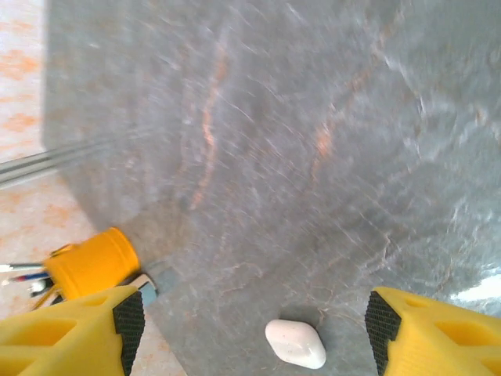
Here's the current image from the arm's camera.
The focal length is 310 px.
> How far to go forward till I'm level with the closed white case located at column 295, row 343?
About 0.116 metres
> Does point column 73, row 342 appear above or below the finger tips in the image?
Below
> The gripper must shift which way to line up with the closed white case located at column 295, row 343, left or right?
Right
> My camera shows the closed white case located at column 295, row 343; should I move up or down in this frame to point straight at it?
Down
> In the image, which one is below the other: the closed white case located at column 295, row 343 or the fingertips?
The closed white case located at column 295, row 343
